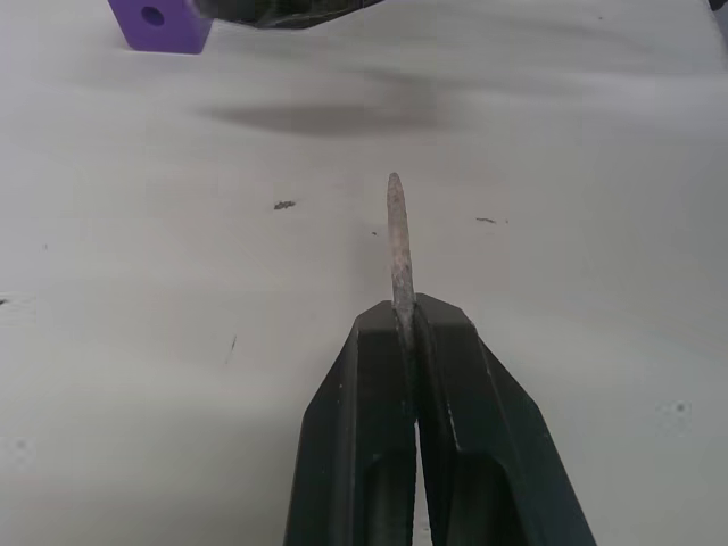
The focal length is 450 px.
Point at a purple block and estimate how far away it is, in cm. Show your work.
Location: (155, 25)
Edge pixels: (121, 26), (209, 26)
Size in the image = 209 - 121 = 88 px
Real size ≈ 3.2 cm
Depth = focal length · real size / size in the image = 450 · 3.2 / 88 = 16.4 cm
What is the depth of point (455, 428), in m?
0.059
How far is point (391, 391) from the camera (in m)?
0.064
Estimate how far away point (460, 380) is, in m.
0.065
